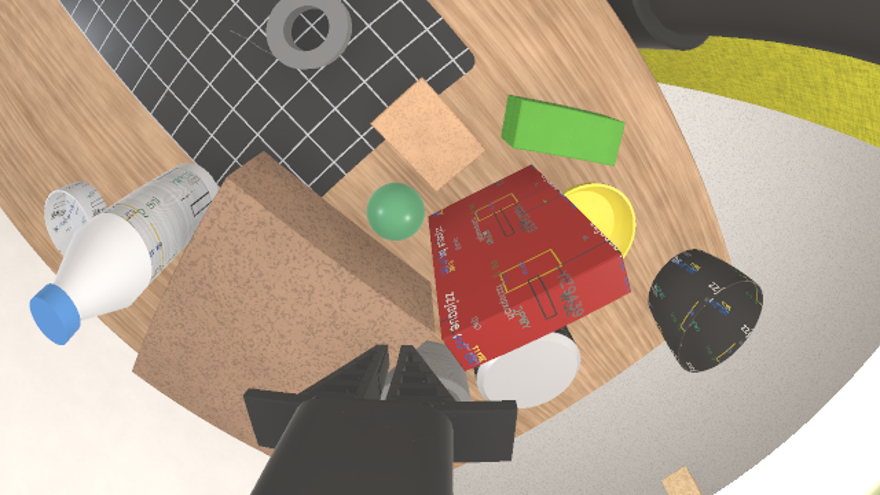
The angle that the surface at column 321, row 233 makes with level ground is 90°.
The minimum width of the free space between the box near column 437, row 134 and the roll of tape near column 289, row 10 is 51 millimeters.
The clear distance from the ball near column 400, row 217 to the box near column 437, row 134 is 10 millimeters.
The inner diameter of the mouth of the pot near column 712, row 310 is 106 millimeters.
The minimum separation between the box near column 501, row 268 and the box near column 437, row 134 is 17 millimeters.
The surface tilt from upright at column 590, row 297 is 90°.
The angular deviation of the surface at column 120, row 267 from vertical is 24°.
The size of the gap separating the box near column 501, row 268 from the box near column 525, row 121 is 17 millimeters.
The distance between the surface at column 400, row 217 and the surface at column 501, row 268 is 90 millimeters.
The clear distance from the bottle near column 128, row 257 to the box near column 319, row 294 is 4 millimeters.
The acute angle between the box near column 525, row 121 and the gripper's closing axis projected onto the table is 9°.
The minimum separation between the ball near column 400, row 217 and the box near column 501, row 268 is 6 millimeters.
